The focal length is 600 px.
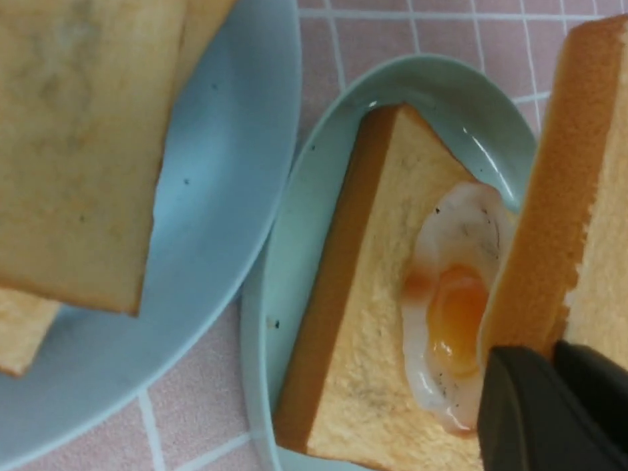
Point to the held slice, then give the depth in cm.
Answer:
[623,215], 14.5 cm

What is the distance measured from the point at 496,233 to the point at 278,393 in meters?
0.099

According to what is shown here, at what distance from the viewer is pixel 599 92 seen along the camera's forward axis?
14.4cm

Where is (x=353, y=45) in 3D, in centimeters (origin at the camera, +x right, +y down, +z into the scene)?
(1.4, -6.6, 21.0)

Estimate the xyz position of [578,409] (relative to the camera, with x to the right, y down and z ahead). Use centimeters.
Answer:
(3.9, 2.5, 8.9)

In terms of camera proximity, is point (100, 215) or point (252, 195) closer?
point (100, 215)

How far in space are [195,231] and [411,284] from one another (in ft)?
0.250

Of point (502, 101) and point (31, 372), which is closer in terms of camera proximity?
point (31, 372)

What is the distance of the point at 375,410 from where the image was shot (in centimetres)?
17.8

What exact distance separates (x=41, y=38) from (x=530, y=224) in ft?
0.330

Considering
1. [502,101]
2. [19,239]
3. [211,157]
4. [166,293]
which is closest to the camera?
[19,239]

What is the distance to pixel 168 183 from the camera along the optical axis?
151 mm

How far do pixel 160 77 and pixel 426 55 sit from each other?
11.9 cm

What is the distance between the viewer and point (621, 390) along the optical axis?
0.094 meters

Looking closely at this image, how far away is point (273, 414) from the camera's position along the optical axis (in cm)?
17.1

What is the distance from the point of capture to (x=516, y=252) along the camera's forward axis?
0.129 m

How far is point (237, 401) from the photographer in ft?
0.547

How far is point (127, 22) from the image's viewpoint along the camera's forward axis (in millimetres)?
107
